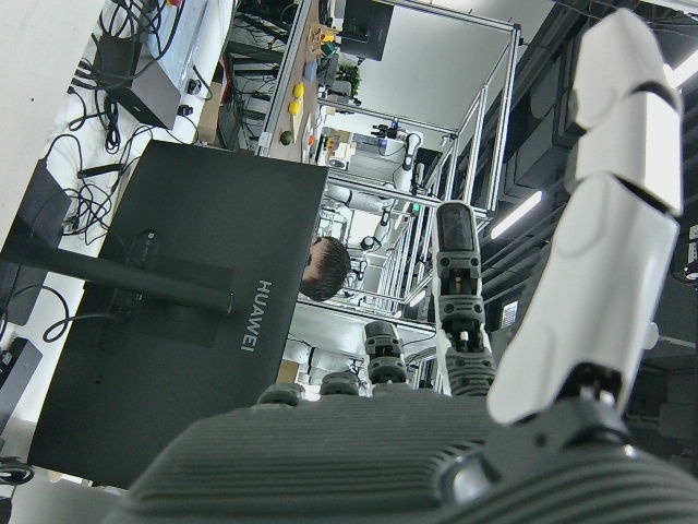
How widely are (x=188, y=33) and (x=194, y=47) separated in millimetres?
86

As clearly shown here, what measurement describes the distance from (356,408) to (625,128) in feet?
0.25

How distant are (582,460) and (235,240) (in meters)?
0.74

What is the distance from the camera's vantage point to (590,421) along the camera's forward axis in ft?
0.26

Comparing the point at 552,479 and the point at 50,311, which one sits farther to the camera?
the point at 50,311

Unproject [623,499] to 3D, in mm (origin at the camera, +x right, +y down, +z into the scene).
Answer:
(38, 32, 70)

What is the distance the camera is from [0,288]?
70.2 centimetres

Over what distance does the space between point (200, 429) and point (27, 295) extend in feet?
2.70

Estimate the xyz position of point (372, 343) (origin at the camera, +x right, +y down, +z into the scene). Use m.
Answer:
(0.010, 0.037, 0.239)

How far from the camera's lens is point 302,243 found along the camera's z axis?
2.563ft

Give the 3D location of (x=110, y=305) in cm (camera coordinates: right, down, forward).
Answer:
(-35.8, 5.9, 75.4)

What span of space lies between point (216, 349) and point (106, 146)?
1.562 feet

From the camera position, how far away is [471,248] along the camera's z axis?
8.49 inches

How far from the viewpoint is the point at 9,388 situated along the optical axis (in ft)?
2.51

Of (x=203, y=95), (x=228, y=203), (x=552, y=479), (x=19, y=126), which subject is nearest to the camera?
(x=552, y=479)

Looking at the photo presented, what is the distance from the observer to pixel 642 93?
96 mm

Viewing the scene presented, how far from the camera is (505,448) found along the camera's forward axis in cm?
8.4

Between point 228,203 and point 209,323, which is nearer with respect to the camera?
point 209,323

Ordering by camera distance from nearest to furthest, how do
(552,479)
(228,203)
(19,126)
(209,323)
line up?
(552,479), (19,126), (209,323), (228,203)

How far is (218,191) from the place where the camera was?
81.6cm

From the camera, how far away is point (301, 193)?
812 mm

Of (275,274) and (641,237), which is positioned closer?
(641,237)
